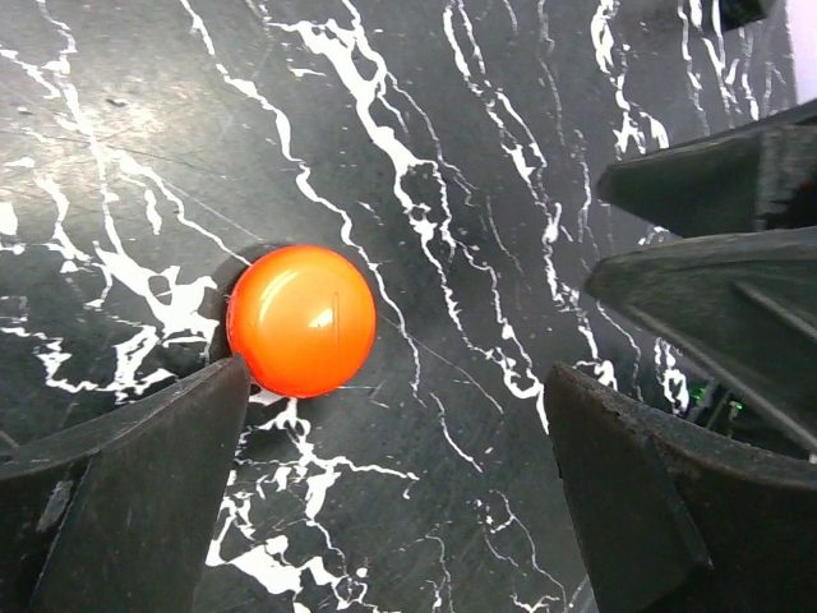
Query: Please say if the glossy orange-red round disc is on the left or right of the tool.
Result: Looks like left.
